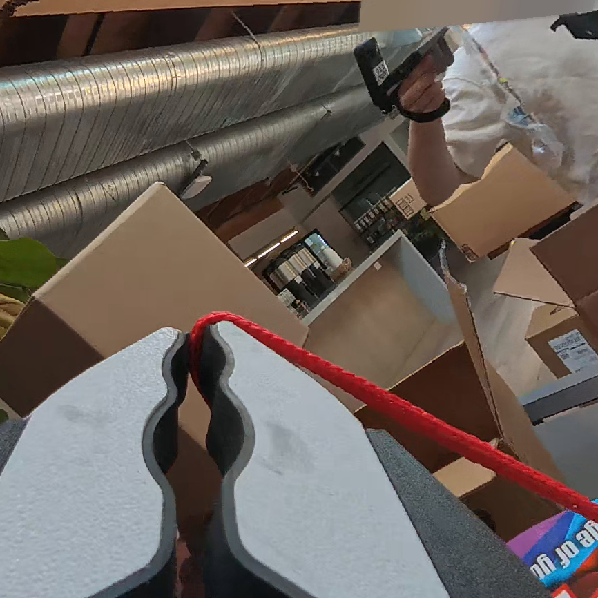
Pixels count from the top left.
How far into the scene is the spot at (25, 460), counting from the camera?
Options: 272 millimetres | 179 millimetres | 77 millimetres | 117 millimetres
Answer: 77 millimetres
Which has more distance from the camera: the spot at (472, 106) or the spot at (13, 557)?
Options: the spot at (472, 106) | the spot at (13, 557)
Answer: the spot at (472, 106)
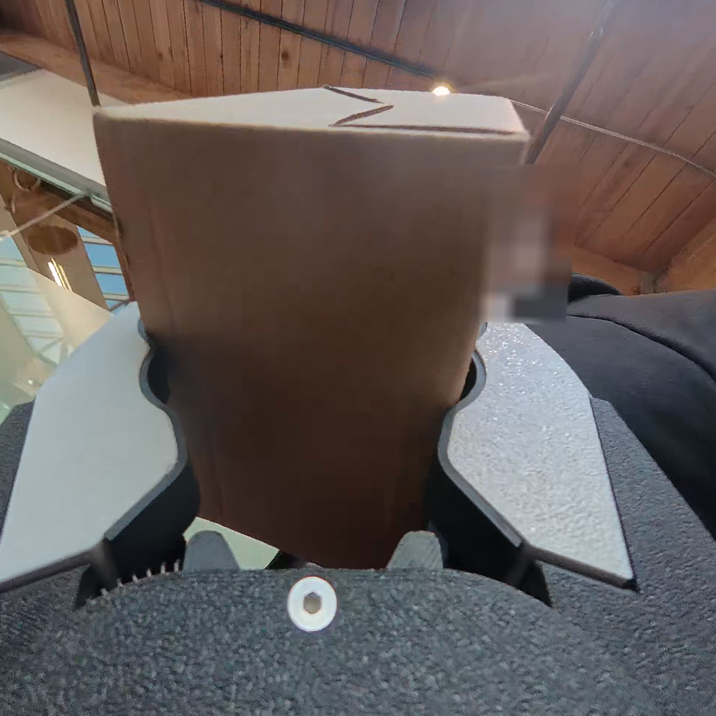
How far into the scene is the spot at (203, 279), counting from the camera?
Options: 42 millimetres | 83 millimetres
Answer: 83 millimetres
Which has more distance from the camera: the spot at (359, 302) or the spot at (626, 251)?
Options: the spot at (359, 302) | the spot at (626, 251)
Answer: the spot at (626, 251)
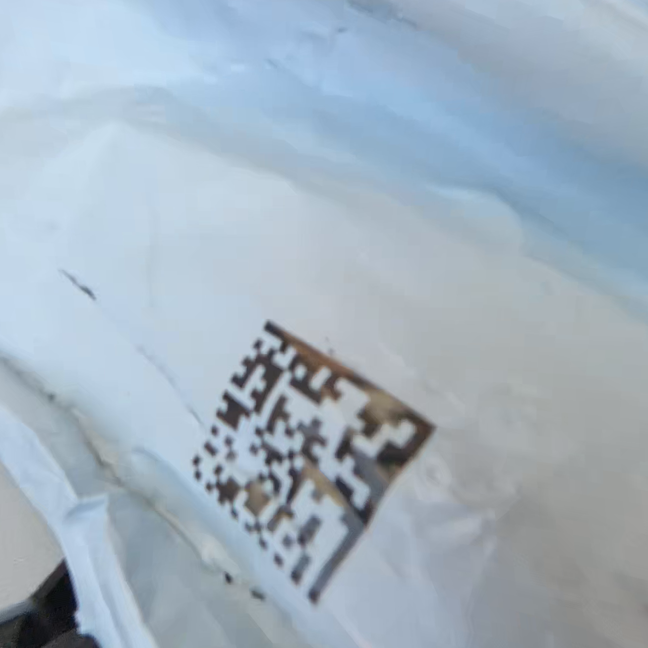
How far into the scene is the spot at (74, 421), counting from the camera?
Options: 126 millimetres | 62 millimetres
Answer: 62 millimetres
